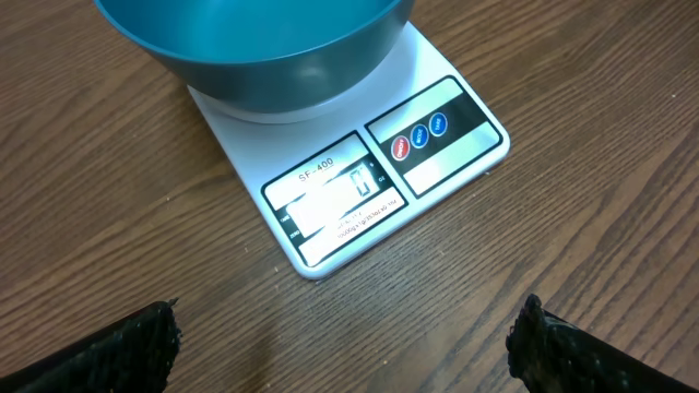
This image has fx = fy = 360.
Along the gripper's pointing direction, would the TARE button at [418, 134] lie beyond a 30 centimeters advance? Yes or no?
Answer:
no
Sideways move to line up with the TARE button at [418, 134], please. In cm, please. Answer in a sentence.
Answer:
The sideways correction needed to align the end effector with the TARE button at [418, 134] is 4.2 centimeters to the right.
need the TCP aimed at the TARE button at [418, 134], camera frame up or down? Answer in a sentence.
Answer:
In the wrist camera image, pointing straight at the TARE button at [418, 134] requires the gripper to move up.
